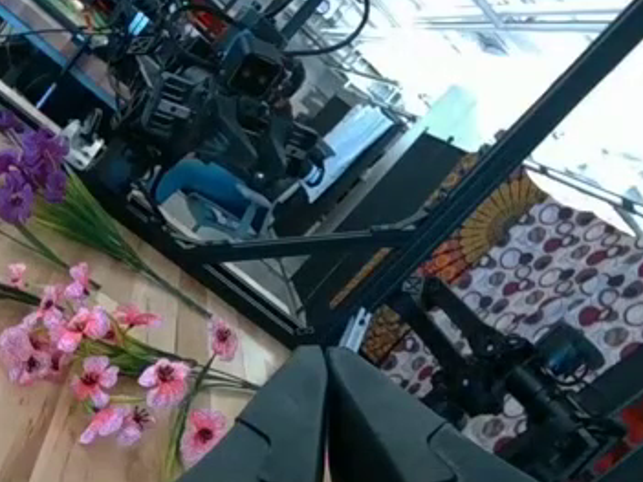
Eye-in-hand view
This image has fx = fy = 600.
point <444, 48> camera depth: 473.2 cm
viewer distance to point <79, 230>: 59.5 cm
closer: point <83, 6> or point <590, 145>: point <83, 6>
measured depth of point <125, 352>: 44.2 cm
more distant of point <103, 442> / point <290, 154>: point <290, 154>
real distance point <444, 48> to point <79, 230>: 454.2 cm
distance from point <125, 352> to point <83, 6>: 202.1 cm
